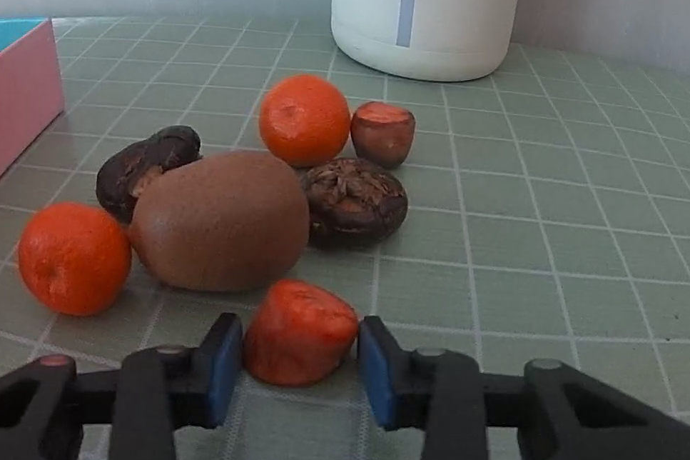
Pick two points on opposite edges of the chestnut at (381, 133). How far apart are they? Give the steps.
Actual span ≈ 2.8 cm
Edges: (351, 124), (412, 143)
Apparent span = √((412 − 351)² + (143 − 124)²) = 64 px
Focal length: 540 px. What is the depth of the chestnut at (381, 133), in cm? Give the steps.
Distance from the camera = focal length × actual span ÷ apparent span = 540 × 2.8 ÷ 64 = 23.6 cm
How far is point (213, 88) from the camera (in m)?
0.309
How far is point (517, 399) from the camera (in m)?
0.084
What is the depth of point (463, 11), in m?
0.291
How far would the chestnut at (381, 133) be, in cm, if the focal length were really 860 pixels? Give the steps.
Distance from the camera = focal length × actual span ÷ apparent span = 860 × 2.8 ÷ 64 = 37.6 cm
